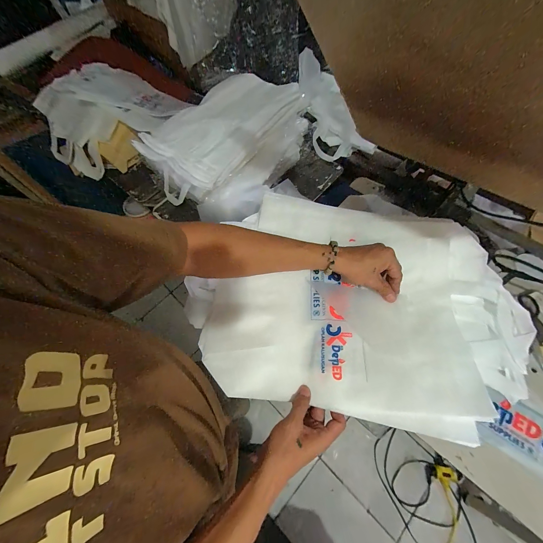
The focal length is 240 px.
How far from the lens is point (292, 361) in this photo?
39.8 centimetres

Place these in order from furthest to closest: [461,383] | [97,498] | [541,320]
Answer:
[541,320], [461,383], [97,498]

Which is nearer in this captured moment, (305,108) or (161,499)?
(161,499)

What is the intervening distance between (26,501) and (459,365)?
48.1 cm

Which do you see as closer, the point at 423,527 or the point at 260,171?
the point at 260,171

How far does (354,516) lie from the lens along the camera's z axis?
996 millimetres

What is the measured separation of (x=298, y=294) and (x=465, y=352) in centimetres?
27.1

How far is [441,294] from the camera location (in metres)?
0.416

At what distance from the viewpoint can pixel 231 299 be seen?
1.505 ft

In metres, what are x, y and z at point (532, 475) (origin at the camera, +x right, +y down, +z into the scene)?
(0.495, 0.388, 0.457)

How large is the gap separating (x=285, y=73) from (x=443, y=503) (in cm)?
180.5

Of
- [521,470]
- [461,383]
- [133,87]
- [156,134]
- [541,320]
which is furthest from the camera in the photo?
[133,87]

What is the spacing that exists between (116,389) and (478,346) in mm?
494

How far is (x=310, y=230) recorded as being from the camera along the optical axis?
49.0 cm

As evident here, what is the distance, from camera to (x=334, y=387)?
1.228 ft

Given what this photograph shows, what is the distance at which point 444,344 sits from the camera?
381 millimetres

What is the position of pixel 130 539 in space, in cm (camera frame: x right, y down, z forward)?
(-12.4, 23.7, 21.2)

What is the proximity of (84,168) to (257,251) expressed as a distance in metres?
0.911

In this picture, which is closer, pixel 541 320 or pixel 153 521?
pixel 153 521

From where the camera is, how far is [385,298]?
1.373 ft

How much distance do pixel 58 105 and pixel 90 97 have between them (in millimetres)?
138

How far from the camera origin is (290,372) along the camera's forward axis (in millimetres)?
391

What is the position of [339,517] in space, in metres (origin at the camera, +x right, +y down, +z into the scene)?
(0.284, 1.024, 0.998)
